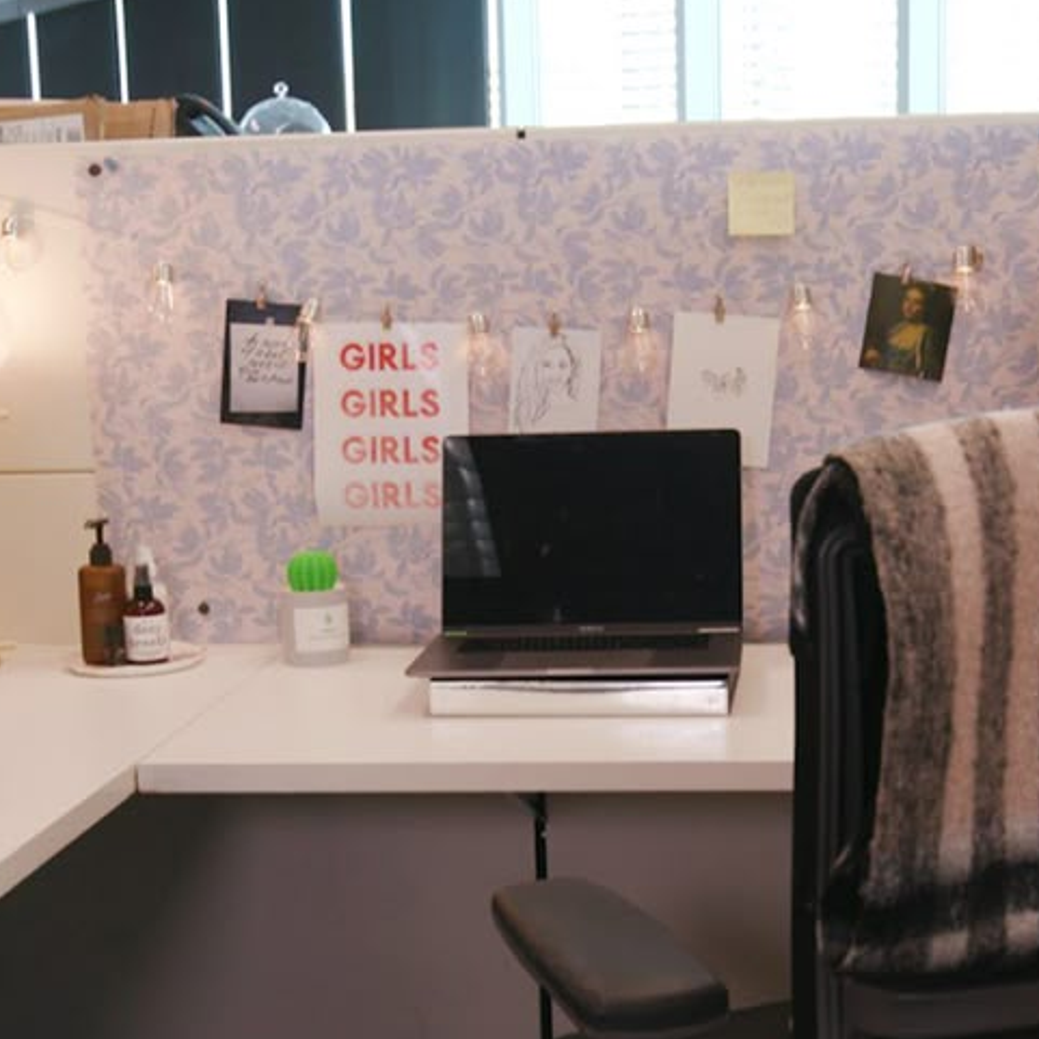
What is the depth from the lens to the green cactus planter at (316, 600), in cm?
194.7
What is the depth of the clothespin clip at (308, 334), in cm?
202.3
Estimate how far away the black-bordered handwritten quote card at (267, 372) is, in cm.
202.9
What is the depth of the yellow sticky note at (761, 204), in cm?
193.8
